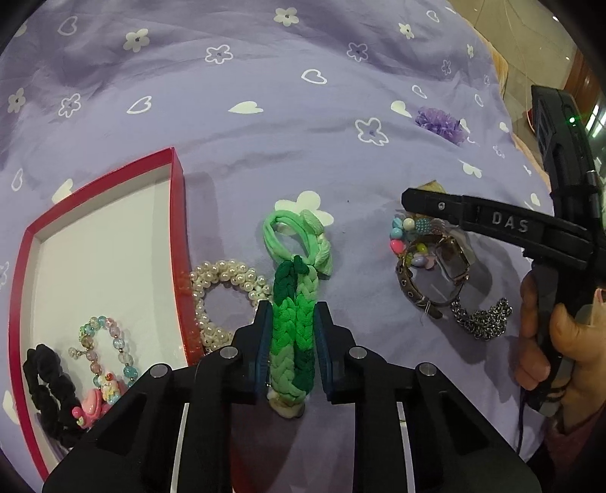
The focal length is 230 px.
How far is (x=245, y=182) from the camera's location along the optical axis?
17.8 cm

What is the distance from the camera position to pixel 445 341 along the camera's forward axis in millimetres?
131

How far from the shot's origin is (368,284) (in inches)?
5.83

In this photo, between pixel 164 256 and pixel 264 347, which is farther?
pixel 164 256

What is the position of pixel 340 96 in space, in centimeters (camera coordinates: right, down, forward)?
(6.4, -20.5, 26.1)

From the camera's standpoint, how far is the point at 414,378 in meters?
0.064

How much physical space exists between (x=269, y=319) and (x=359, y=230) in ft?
0.324

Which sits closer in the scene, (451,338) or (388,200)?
(451,338)

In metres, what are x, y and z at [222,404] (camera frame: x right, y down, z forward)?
(-0.020, 0.044, 0.053)

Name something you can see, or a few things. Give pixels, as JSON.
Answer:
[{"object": "braided green fabric bracelet", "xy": [294, 322]}]

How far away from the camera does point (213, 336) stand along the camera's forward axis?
119 mm

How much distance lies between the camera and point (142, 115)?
0.199 metres

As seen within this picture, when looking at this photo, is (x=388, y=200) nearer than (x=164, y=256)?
No

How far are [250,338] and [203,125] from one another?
21.0 cm

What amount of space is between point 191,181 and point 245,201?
0.174ft

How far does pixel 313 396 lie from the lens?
11.1cm

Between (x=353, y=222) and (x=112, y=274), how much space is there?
183mm

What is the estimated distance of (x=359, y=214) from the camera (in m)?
0.173
